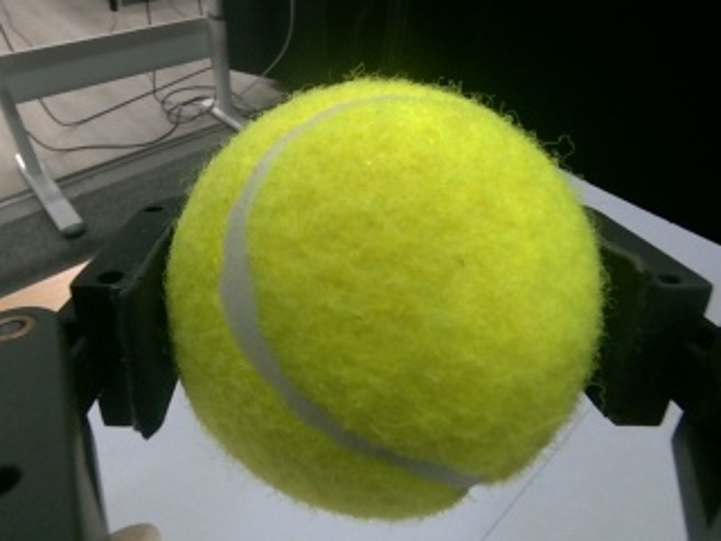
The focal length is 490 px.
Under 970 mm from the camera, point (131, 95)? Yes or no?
No.
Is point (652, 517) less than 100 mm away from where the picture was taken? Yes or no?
No.
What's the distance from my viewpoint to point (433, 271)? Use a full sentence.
Relative to the camera, point (433, 271) sits at a depth of 65 mm.
